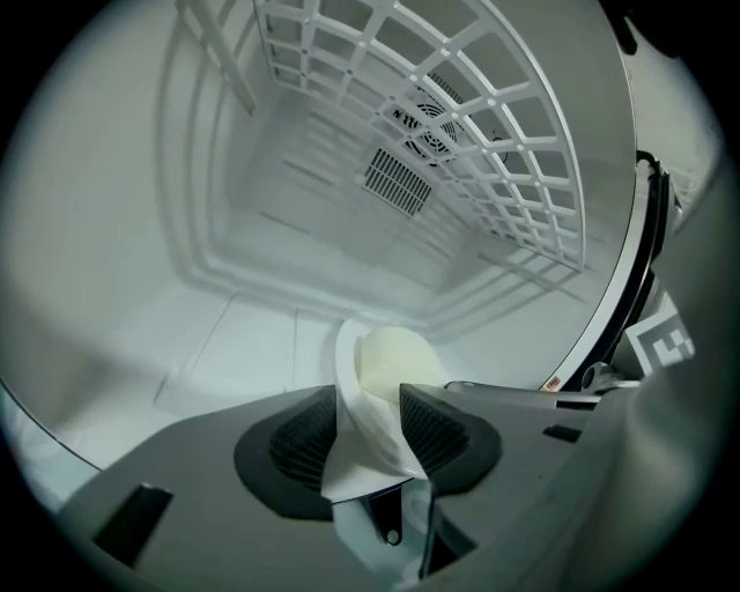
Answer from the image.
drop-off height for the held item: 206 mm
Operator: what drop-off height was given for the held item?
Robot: 206 mm
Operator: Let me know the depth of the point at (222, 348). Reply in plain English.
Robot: That's 0.096 m.
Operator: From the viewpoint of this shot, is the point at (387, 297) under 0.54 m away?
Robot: Yes.
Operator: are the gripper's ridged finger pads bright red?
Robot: No, the ridged finger pads are dark, close to black.
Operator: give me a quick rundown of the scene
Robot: Wrist view into a white, box-like appliance compartment with a grid panel, slotted openings and a fan grille at the back. In the foreground, gripper fingers are holding a curved white item, with a pale cream-colored piece right by it. A black and white marker is partly visible off to the right.
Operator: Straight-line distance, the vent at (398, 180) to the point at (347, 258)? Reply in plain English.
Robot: 0.112 m or so.
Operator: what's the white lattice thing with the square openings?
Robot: It looks like a grid-style rack or shelf mounted inside the white compartment.
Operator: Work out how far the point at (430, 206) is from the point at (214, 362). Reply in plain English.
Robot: They're about 0.272 m apart.
